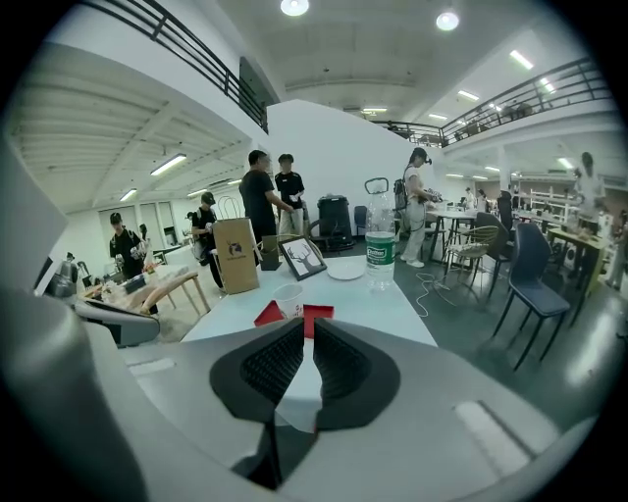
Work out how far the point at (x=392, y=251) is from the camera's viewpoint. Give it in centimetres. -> ~40.3 cm
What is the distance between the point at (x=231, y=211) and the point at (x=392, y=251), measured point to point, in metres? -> ~5.223 m
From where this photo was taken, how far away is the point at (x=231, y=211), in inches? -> ~178.9 in
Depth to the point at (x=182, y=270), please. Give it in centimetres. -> ~151.8 cm
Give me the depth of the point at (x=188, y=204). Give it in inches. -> ~179.9 in
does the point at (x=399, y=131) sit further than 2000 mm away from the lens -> Yes
